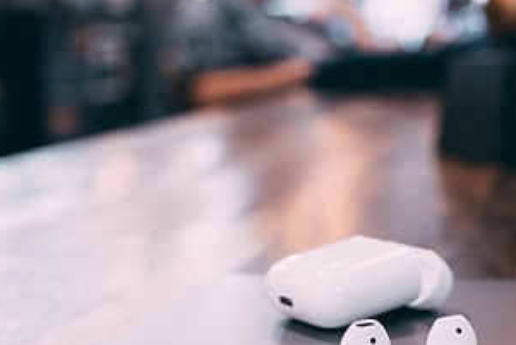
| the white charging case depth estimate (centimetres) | 52.5 |
